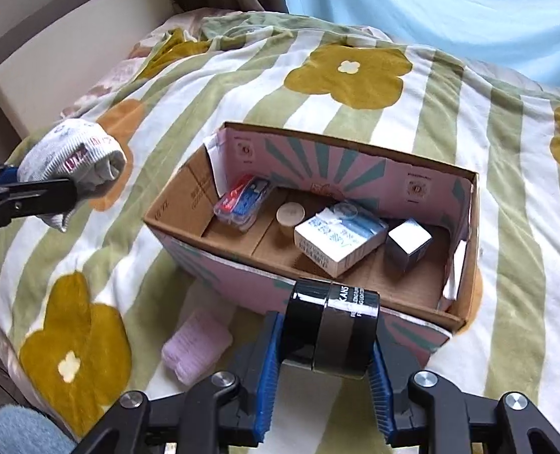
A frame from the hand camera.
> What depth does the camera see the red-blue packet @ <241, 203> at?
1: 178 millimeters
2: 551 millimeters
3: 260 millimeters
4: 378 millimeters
4
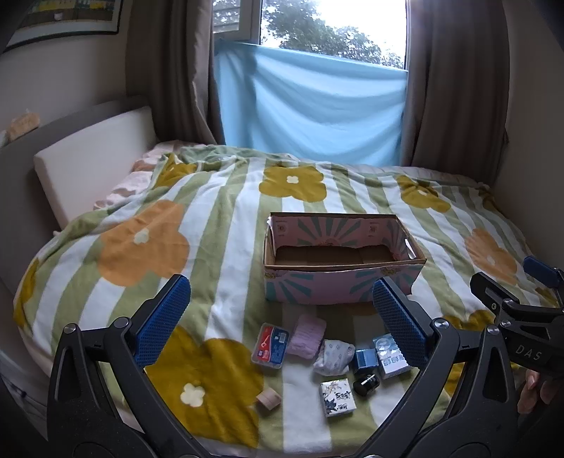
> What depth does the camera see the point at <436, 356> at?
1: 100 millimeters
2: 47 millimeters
2
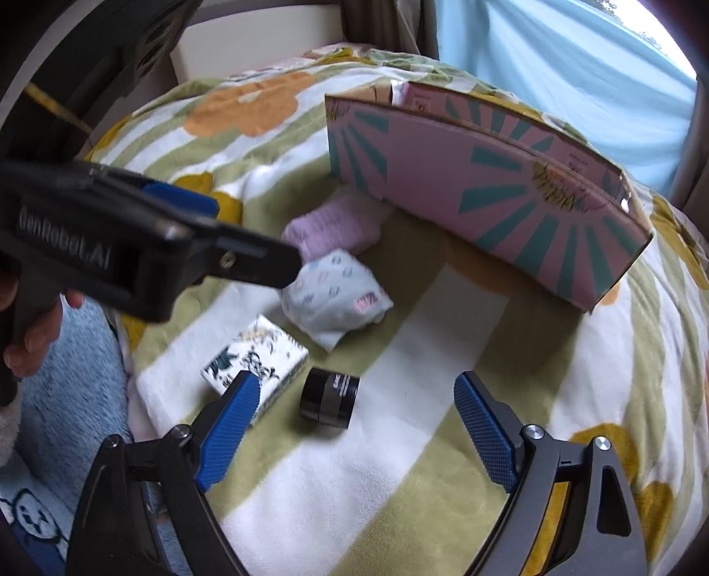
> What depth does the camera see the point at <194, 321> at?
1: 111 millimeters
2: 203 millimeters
2
